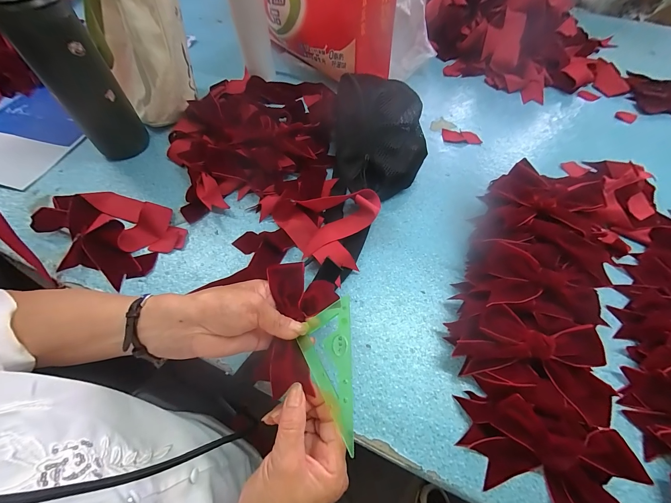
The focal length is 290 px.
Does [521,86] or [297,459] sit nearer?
[297,459]

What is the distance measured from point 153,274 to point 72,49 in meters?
0.300

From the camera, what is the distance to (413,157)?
428 mm

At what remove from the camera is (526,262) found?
1.078 feet

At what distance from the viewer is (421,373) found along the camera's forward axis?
0.317 m

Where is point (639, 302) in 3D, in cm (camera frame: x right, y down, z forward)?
(36.9, 6.2, 35.0)

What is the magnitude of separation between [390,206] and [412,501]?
2.839 ft

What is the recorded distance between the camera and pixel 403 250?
40.0 centimetres

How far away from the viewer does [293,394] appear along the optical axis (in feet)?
0.812

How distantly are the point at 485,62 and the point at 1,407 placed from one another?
0.861 meters

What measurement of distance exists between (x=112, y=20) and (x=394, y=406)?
2.442 feet

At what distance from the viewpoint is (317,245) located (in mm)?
377

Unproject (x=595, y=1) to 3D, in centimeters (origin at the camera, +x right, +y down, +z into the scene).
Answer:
(79.3, -76.1, 88.1)

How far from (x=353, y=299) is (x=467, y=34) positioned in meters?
0.651

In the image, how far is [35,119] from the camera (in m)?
0.553

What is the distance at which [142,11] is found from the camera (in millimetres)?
428

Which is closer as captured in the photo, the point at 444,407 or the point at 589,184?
the point at 444,407

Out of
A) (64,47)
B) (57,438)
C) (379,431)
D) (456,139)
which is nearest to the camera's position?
(57,438)

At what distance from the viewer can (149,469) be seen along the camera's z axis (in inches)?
7.57

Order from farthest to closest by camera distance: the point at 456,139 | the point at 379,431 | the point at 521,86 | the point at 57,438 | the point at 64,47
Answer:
the point at 521,86 > the point at 456,139 > the point at 64,47 > the point at 379,431 > the point at 57,438

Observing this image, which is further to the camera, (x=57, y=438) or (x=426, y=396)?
(x=426, y=396)

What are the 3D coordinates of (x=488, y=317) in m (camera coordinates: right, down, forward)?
(0.161, 0.070, 0.304)

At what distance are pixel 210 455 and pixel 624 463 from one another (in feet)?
1.200
